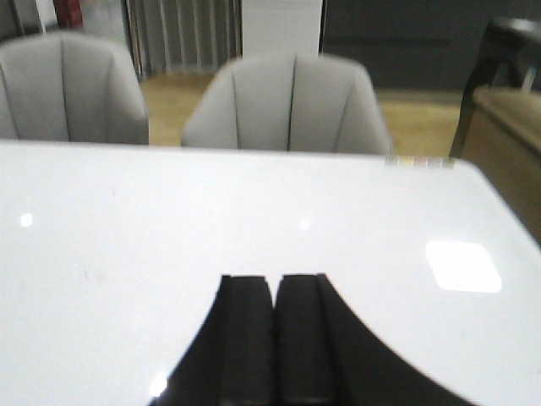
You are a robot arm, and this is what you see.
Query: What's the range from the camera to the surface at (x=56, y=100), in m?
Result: It's 1.14m away.
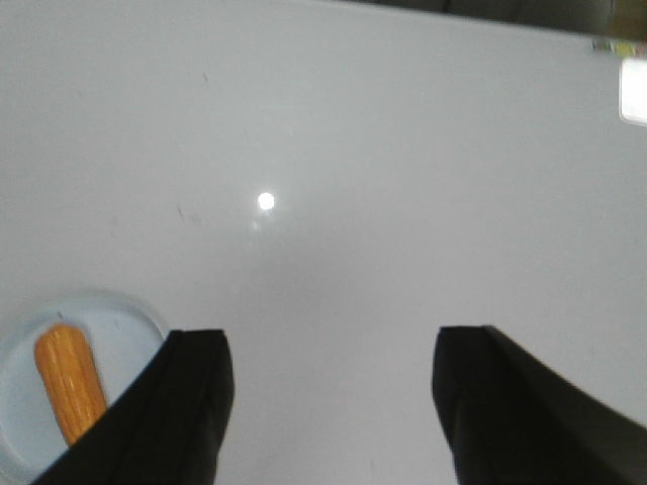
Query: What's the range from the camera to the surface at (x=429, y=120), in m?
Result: It's 0.62m away.
